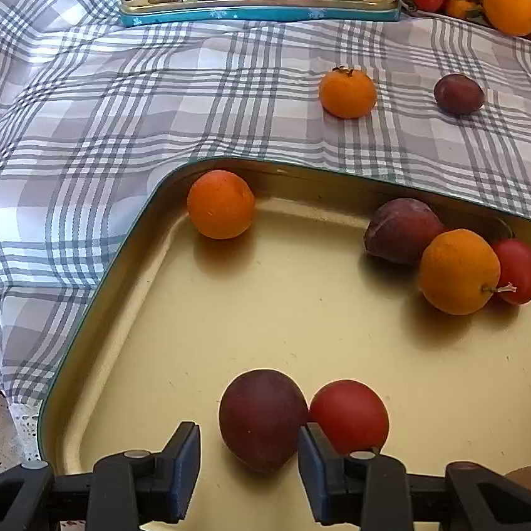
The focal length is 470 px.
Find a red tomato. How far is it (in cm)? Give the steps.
Pixel: (350, 415)
Edges: (323, 386), (380, 448)
Apparent span = √((380 − 323)² + (448 − 386)²) = 84 px
Actual span ≈ 3.6 cm
Depth = focal length × actual span / apparent span = 470 × 3.6 / 84 = 20.1 cm
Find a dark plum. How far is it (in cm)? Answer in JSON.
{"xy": [261, 417], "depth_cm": 18.0}
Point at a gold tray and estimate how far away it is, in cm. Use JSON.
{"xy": [147, 317], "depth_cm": 23.9}
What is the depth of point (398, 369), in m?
0.227
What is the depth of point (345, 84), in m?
0.299
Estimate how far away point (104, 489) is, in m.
0.085
